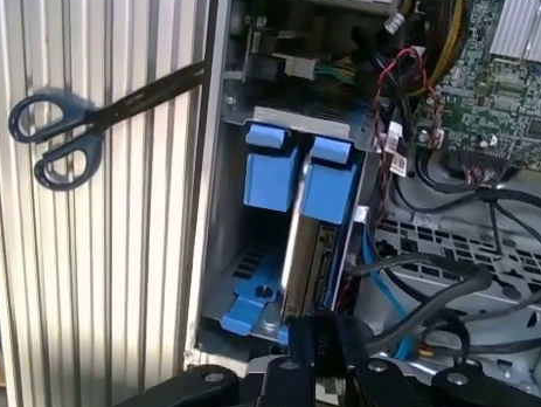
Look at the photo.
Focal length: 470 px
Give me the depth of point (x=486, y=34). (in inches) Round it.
Approximately 12 inches
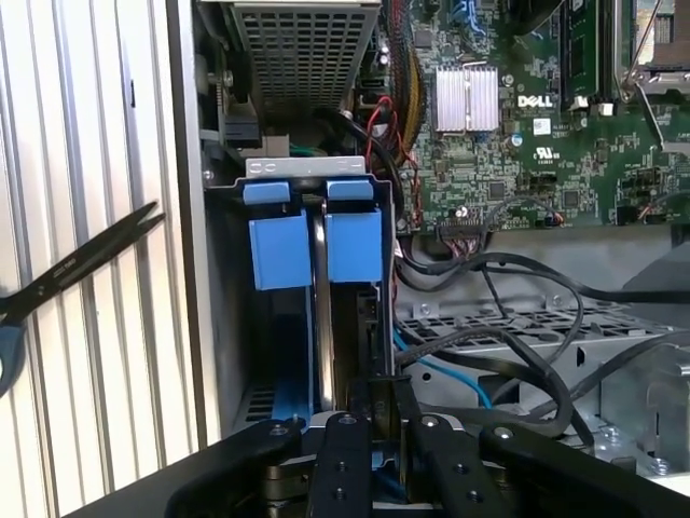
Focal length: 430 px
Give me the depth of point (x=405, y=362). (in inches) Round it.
Approximately 8 inches
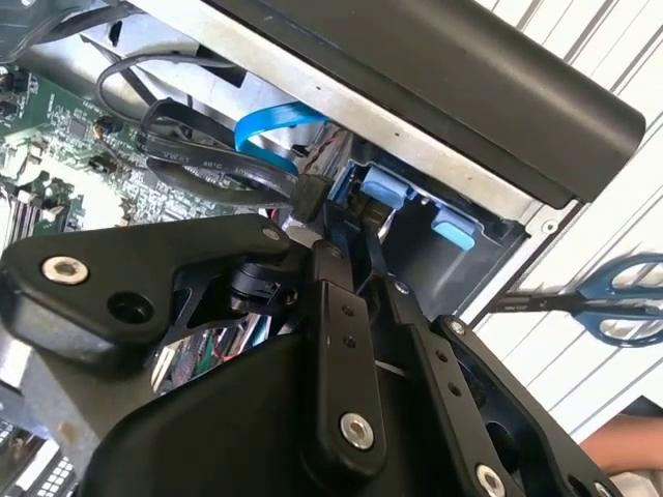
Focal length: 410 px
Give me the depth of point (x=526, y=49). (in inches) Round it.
Approximately 5 inches
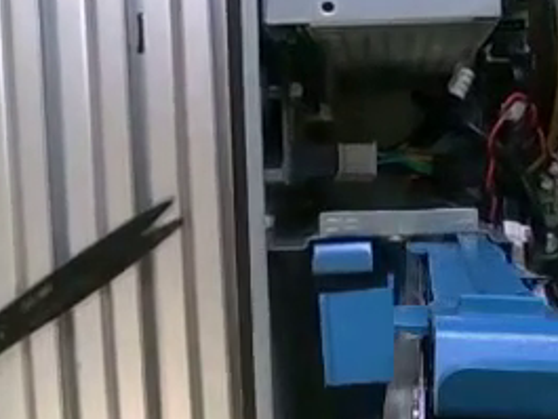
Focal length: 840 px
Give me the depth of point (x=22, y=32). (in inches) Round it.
Approximately 16 inches
